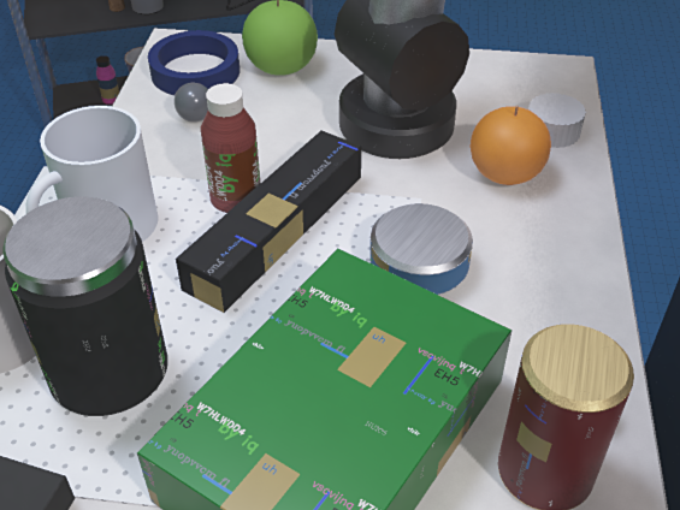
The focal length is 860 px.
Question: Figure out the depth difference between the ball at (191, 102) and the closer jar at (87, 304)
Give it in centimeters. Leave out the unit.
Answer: 32.0

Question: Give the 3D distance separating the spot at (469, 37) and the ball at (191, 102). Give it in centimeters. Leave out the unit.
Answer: 154.7

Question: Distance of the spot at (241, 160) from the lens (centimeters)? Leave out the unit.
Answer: 74.6

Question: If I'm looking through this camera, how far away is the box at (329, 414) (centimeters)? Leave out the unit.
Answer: 55.5

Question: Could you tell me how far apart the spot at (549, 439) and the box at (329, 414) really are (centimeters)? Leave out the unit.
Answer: 13.8

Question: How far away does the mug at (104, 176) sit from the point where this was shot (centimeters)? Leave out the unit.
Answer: 69.2

